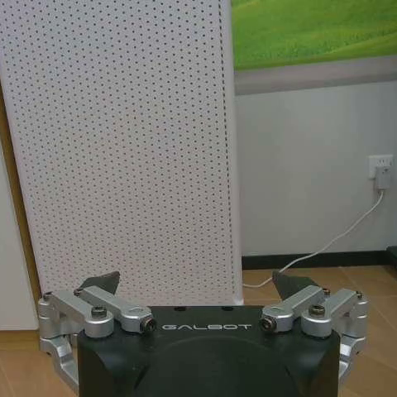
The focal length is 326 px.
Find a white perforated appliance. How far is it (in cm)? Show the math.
Pixel: (121, 149)
Opposite edges: (15, 156), (235, 146)
Size in pixels = √((235 − 15)² + (156 − 146)²) = 220 px
Actual size ≈ 53.5 cm
Distance from the camera = focal length × actual size / size in pixels = 326 × 53.5 / 220 = 79.3 cm
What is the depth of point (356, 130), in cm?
116.7
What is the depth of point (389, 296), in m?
1.060
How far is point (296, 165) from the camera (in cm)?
122.0
